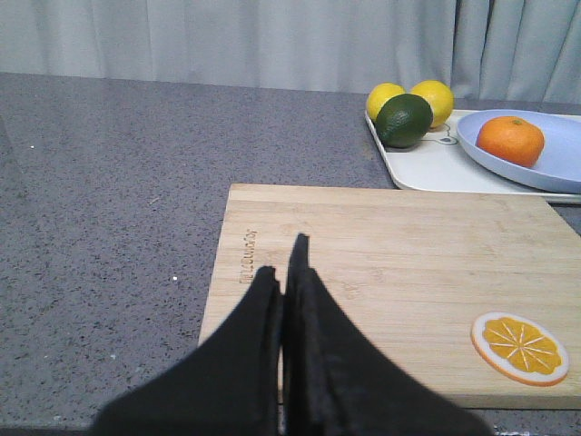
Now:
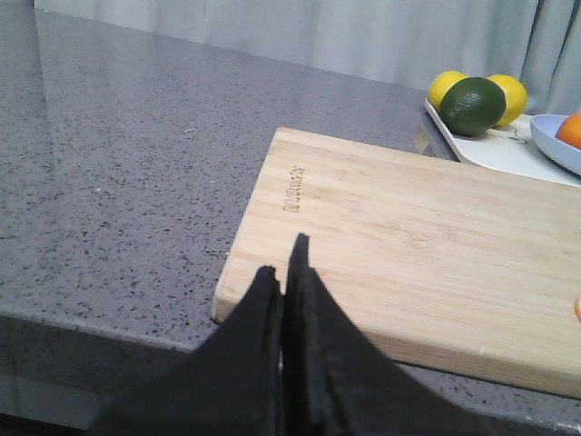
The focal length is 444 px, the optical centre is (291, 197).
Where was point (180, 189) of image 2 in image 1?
[153, 271]
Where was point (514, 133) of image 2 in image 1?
[447, 133]
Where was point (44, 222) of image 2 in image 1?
[47, 335]
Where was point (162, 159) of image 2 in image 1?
[134, 241]
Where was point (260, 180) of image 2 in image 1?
[219, 253]
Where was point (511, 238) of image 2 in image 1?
[427, 268]
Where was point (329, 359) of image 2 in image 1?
on the gripper
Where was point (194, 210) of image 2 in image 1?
[168, 292]
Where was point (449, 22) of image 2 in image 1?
[379, 29]
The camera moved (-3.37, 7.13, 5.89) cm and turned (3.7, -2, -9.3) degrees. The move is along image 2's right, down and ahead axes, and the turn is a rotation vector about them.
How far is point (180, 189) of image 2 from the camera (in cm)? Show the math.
Same point in image 1: (153, 271)
Lens distortion: small
Without the rotation = (153, 271) rotated by (-3.7, 2, 9.3) degrees = (156, 278)
Disparity in y = 278 − 189 = 89 px
Pixels from centre = 278 − 197 = 81 px
Depth = (focal length × move down − pixels from centre × move ahead) ÷ disparity = (444 × 7.13 − 81 × 5.89) ÷ 89 = (3165.72 − 477.09) ÷ 89 = 2688.63 ÷ 89 = 30.2 cm
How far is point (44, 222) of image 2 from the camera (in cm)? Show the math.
Same point in image 1: (47, 335)
Lens distortion: small
Without the rotation = (47, 335) rotated by (-3.7, 2, 9.3) degrees = (41, 324)
Disparity in y = 324 − 222 = 102 px
Pixels from centre = 324 − 197 = 127 px
Depth = (focal length × move down − pixels from centre × move ahead) ÷ disparity = (444 × 7.13 − 127 × 5.89) ÷ 102 = (3165.72 − 748.03) ÷ 102 = 2417.69 ÷ 102 = 23.7 cm
